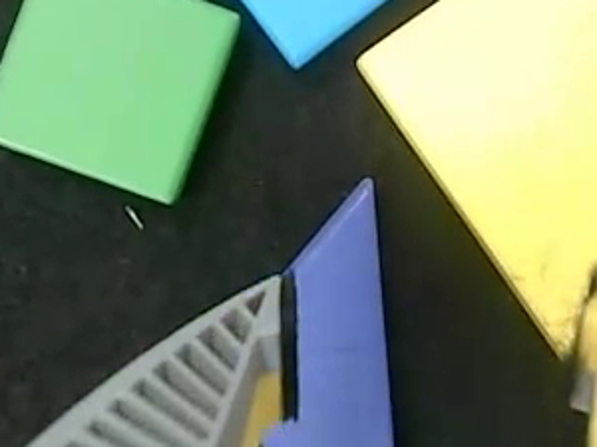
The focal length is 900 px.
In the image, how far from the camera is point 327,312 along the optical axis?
0.159 metres

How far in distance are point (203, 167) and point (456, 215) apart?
1.81 inches

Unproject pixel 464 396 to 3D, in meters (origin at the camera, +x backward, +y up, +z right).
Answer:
(-0.163, -0.031, 0.030)

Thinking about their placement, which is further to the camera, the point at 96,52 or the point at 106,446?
the point at 96,52

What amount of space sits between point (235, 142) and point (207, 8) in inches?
0.94

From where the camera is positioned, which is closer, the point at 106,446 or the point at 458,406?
the point at 106,446

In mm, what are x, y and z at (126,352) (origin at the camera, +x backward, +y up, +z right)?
(-162, -23, -30)

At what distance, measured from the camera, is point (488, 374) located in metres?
0.163

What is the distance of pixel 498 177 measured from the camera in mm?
157

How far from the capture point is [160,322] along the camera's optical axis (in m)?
0.162

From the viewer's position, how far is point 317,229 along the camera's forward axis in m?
0.161

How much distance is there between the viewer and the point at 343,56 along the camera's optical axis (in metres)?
0.159

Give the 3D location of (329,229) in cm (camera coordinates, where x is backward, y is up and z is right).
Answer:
(-15.9, -0.1, 0.5)

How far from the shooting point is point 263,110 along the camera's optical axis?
0.523 feet

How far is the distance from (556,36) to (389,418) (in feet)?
0.239

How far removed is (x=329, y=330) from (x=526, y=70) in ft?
0.187

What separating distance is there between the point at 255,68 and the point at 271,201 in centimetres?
2.4

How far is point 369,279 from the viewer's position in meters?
0.159

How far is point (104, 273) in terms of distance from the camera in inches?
6.34
